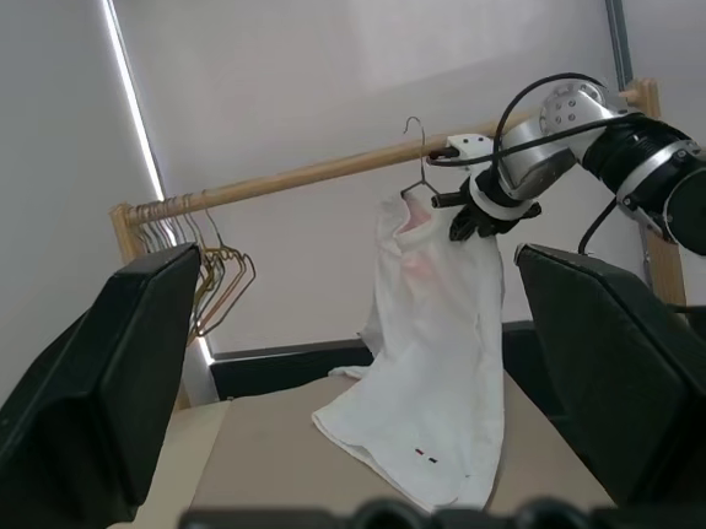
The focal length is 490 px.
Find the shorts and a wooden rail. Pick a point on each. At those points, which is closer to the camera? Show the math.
Shorts: at (430, 370), depth ≈ 61.8 cm
Wooden rail: at (290, 181), depth ≈ 77.6 cm
Comparison: 61.8 < 77.6
Answer: shorts
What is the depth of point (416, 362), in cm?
63.5
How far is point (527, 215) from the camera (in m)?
0.51
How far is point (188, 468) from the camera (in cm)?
58.8
